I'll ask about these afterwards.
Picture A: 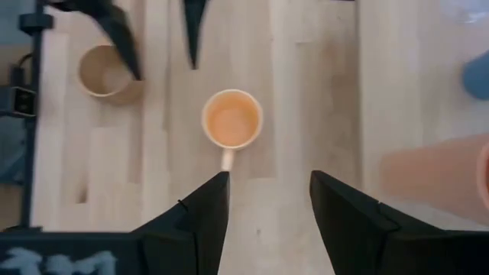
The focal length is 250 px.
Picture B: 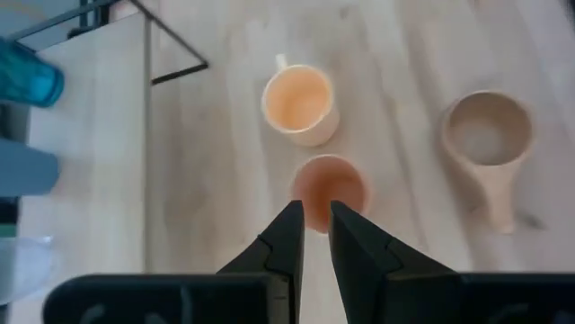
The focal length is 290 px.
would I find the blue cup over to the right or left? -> left
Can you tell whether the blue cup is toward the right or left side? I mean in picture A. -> right
